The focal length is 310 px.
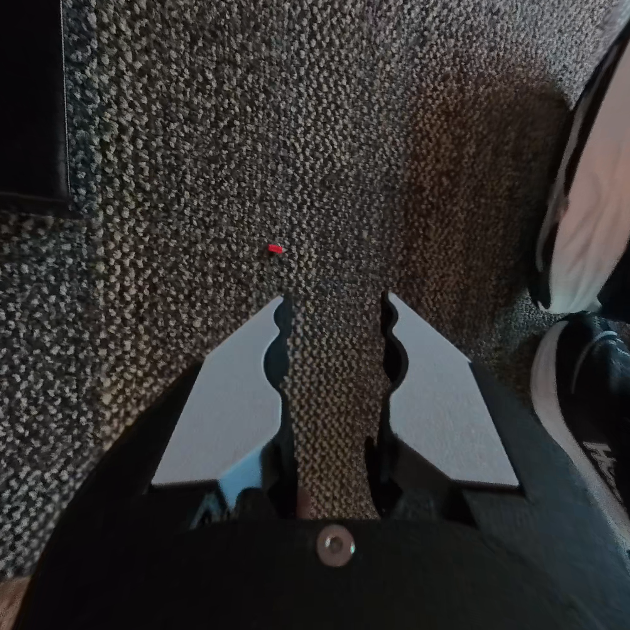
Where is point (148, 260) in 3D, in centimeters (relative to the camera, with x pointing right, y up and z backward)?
(-10.5, 3.4, -20.9)

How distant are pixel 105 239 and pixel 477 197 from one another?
12.46 inches

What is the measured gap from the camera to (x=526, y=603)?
1.54 inches

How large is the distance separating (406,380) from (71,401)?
0.214 meters

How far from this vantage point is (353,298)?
0.267 meters

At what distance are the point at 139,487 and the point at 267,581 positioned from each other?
0.033 metres

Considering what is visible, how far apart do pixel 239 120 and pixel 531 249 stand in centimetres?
32.9

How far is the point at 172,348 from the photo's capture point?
0.220 meters

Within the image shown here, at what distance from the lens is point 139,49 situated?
19.7 cm

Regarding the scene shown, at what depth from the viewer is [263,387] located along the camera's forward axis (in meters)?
0.084

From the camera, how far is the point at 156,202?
0.208 meters

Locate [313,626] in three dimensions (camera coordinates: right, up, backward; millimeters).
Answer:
(0, -41, -39)

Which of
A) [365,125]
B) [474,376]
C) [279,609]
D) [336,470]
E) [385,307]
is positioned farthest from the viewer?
[336,470]

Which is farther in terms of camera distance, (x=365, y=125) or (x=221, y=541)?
(x=365, y=125)

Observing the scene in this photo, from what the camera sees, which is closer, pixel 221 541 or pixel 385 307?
pixel 221 541

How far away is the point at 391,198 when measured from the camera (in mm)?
270

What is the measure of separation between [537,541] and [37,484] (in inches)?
10.43

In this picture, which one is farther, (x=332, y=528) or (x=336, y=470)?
(x=336, y=470)

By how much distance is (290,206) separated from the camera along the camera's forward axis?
0.239 m

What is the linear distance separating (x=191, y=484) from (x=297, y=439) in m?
0.213

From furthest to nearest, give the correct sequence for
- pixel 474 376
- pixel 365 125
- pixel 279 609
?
pixel 365 125 → pixel 474 376 → pixel 279 609

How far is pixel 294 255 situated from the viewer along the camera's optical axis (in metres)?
0.244

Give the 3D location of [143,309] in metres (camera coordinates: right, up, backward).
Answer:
(-0.110, 0.002, -0.211)
